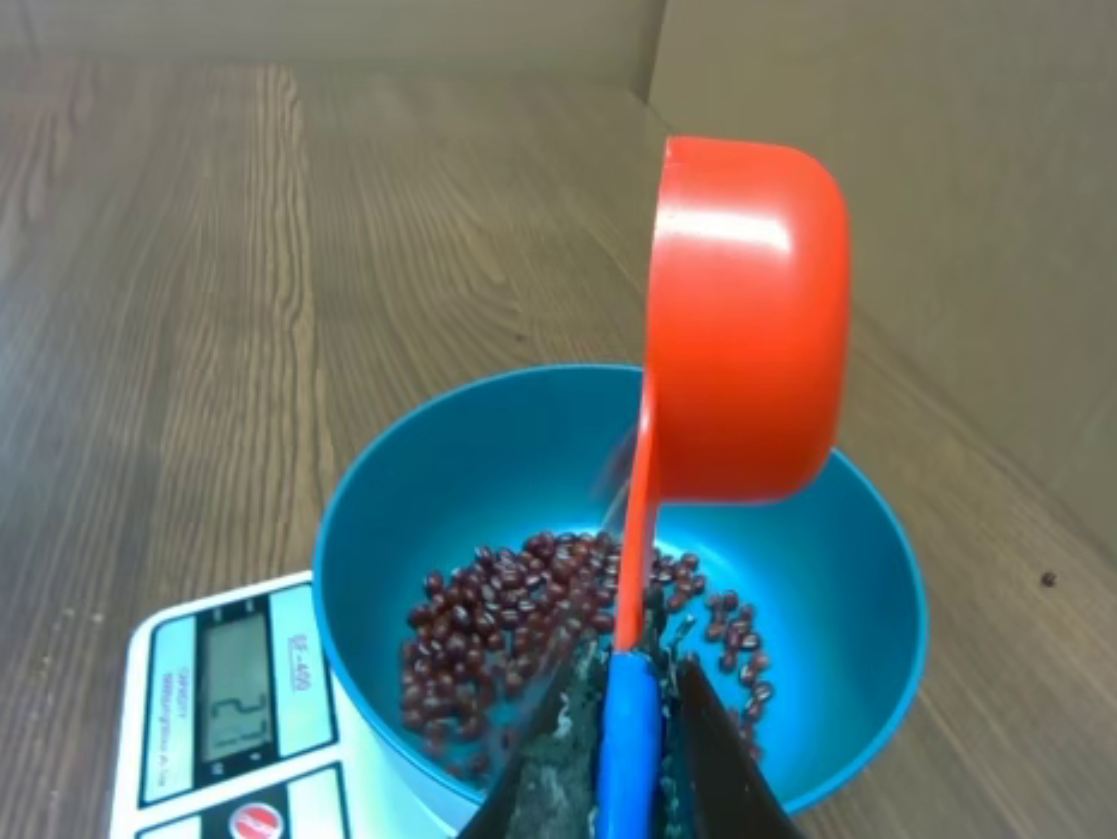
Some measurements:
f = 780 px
Question: Is the display more than 2.1 inches wide, edge to edge?
Answer: nope

Question: Next, the distance between the blue bowl @ (478,473) and the white scale @ (260,768). Tell me briefly.
Answer: The distance is about 4.4 inches.

